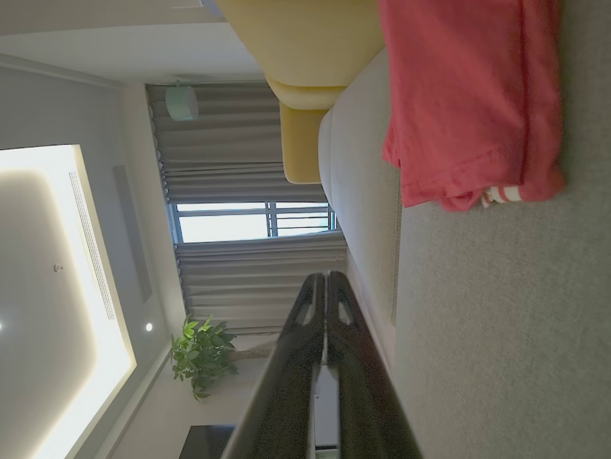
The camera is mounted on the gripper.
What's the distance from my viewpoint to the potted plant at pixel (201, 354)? roughly 3.4 meters
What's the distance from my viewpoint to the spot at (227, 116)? roughly 3.6 meters
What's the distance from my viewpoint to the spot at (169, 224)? roughly 3.8 meters
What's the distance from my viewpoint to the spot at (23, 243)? roughly 2.1 meters
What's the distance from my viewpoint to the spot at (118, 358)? roughly 2.9 meters
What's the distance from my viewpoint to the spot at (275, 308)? roughly 4.2 meters
